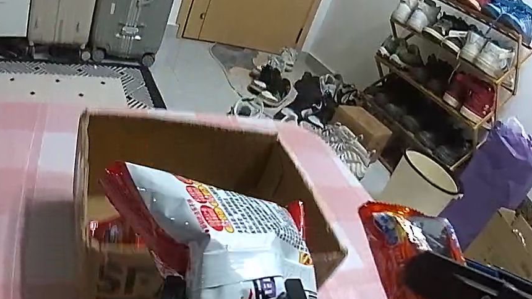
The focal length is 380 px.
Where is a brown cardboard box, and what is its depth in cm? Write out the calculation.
Pixel: (372, 132)
Edges: (339, 106), (386, 145)
Size in the image = √((386 − 339)² + (145 − 106)²) = 61 px
Physical size ≈ 36.0 cm
Distance = focal length × physical size ÷ size in the image = 380 × 36.0 ÷ 61 = 224.3 cm
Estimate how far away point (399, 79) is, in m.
2.355
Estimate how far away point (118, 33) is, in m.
1.893
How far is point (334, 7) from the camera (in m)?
2.974
